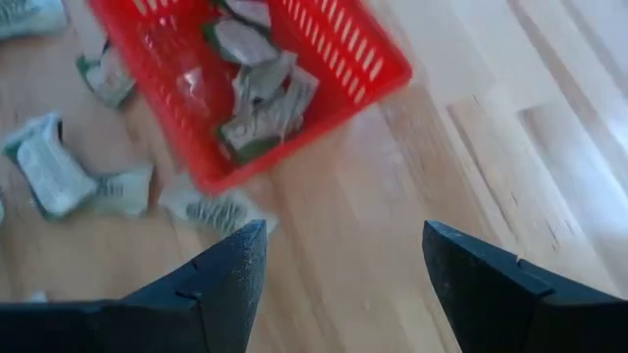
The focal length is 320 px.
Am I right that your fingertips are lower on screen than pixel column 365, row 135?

Yes.

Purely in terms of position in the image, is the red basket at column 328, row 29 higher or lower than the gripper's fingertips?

Higher.

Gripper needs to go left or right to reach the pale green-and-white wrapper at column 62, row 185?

Left.

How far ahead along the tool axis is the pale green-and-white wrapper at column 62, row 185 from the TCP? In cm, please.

5.5 cm.

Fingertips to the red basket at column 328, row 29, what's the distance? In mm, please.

124 mm.

